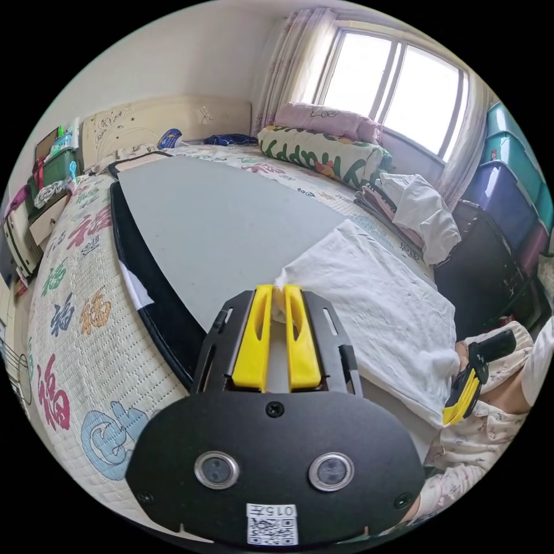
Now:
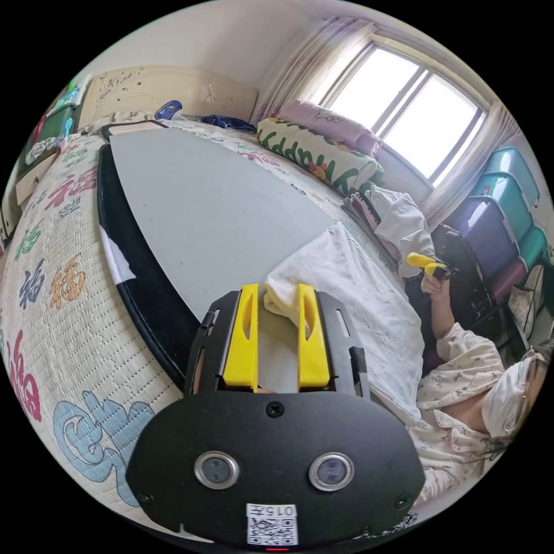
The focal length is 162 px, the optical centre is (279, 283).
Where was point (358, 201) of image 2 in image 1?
[370, 192]
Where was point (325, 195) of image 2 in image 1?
[335, 192]
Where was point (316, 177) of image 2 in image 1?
[325, 176]
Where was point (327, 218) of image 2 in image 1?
[338, 216]
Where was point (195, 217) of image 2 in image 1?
[203, 239]
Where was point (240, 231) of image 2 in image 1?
[247, 245]
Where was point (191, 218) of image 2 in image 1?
[199, 241]
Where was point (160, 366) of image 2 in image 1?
[177, 378]
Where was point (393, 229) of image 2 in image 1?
[411, 215]
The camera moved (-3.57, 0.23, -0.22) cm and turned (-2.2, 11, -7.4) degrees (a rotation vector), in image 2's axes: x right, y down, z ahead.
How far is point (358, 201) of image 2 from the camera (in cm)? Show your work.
In image 1: (370, 192)
Lens distortion: too large to triangulate
Depth ≈ 73.2 cm
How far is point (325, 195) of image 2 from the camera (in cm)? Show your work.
In image 1: (335, 192)
Lens distortion: too large to triangulate
Depth ≈ 78.0 cm
